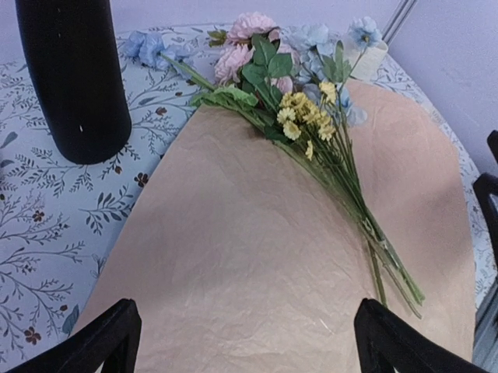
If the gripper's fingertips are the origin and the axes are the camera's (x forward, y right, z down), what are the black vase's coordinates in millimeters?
(48, -129, -156)
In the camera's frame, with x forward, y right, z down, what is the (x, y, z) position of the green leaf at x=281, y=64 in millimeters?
(324, 46, -157)
